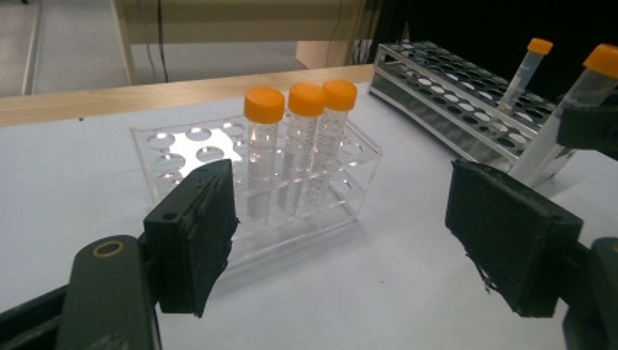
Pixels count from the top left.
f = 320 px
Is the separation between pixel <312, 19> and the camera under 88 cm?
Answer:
no
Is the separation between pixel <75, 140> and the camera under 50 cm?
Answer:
yes
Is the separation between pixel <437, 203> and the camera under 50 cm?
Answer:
yes
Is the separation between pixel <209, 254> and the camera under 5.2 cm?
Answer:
no
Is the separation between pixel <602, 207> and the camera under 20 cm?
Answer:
no
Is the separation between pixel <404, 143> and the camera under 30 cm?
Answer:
no
